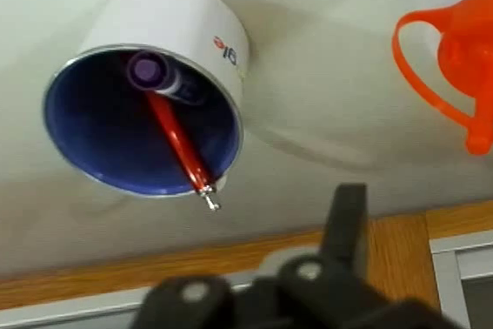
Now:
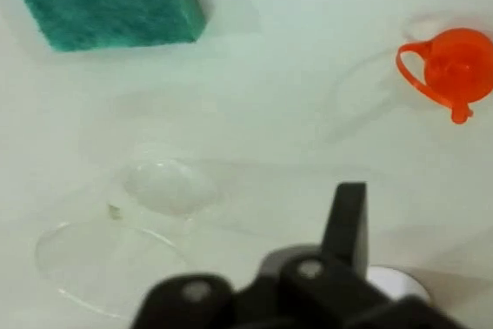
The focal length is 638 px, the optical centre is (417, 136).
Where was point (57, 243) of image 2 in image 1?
out of view
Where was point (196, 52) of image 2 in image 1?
out of view
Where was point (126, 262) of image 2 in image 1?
out of view
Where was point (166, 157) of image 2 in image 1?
out of view
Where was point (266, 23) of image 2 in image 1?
out of view
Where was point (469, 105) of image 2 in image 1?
out of view
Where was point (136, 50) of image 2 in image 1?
out of view
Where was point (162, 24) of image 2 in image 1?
out of view
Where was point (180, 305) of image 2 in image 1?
on the gripper
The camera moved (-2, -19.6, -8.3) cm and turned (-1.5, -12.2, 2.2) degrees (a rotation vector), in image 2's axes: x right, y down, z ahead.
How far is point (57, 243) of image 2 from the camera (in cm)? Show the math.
Match in image 1: out of view, so can't triangulate
Estimated depth ~ 47.6 cm
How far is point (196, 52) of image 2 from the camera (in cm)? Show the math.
Match in image 1: out of view, so can't triangulate
Estimated depth ~ 36.4 cm
